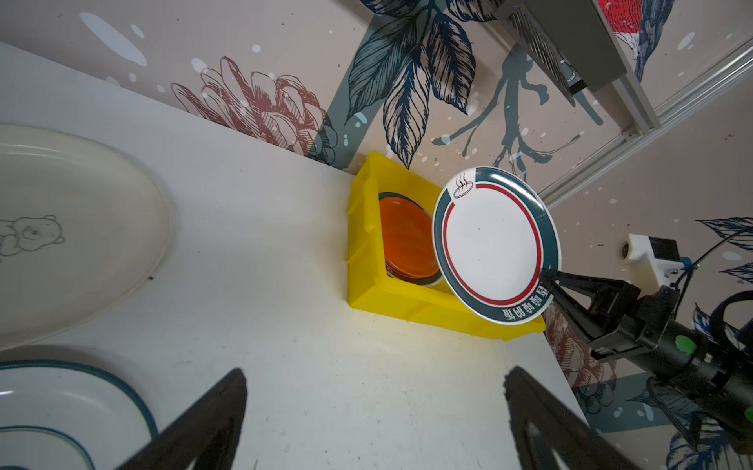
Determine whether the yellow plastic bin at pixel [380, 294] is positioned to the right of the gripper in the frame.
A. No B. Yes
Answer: B
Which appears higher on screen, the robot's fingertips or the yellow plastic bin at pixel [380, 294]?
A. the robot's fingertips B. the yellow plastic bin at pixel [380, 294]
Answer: B
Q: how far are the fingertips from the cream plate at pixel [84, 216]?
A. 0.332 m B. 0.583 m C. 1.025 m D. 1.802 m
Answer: A
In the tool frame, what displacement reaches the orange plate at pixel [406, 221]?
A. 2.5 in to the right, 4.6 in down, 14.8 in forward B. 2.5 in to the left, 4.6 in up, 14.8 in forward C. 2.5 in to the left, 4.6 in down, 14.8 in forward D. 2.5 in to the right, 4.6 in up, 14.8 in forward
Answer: A
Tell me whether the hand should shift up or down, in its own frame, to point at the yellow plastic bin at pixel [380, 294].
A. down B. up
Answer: A
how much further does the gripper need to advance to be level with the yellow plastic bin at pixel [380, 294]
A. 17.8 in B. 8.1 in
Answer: B
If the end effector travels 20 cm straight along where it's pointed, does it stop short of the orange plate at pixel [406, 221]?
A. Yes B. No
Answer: A
